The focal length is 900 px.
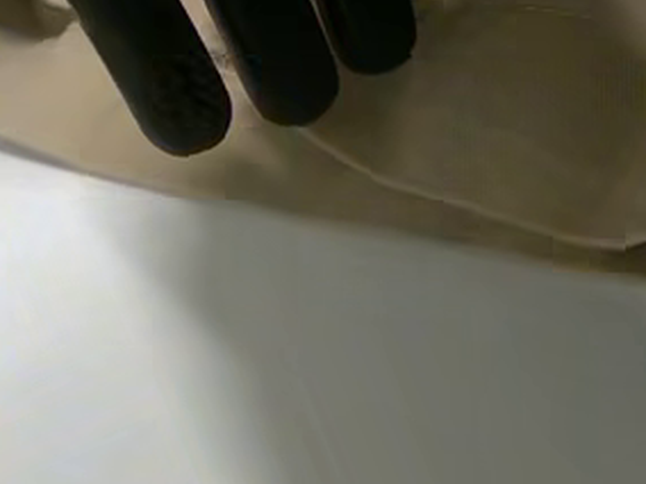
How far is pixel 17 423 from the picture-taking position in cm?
18.5

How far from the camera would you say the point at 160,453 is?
170mm

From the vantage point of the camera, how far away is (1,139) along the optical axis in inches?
9.98

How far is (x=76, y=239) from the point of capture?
0.696ft

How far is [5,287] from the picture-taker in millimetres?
211

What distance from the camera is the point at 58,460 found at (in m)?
0.176

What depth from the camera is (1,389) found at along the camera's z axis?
0.628 ft

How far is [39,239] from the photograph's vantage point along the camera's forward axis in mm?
217
